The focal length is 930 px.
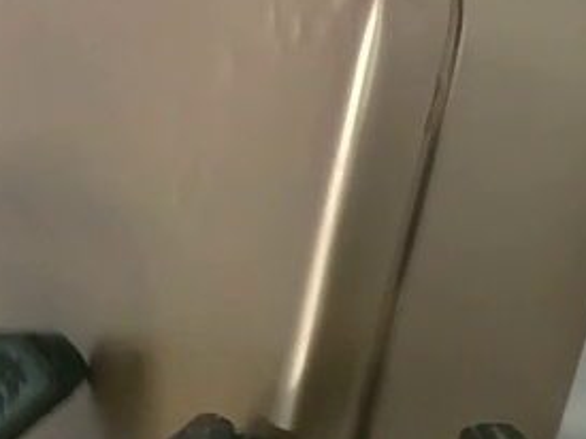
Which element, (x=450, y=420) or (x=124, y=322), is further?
(x=124, y=322)

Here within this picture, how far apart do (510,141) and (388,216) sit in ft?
0.08

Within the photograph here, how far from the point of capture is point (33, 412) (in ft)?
0.57

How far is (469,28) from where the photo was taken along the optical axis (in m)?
0.14

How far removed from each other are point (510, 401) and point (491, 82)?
0.06 m

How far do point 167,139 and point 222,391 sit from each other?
48mm

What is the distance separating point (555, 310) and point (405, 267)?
0.04 metres

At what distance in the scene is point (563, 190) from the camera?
15.8 cm

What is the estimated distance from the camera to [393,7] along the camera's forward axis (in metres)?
0.13

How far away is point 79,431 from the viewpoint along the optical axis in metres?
0.19

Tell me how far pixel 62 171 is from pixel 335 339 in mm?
94

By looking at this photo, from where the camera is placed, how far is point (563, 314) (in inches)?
6.64

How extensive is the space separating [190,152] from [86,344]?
0.173 ft

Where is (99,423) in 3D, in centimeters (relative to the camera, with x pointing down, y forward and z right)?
(4.1, 18.7, -3.9)

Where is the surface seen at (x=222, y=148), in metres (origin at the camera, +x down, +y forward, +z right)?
(-0.011, 0.158, -0.011)

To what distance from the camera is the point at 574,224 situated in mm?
163

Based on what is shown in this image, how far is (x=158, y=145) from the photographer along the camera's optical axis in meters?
0.17

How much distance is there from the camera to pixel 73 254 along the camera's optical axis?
0.20 meters

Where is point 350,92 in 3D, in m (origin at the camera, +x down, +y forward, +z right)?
(-0.017, 0.133, 0.008)
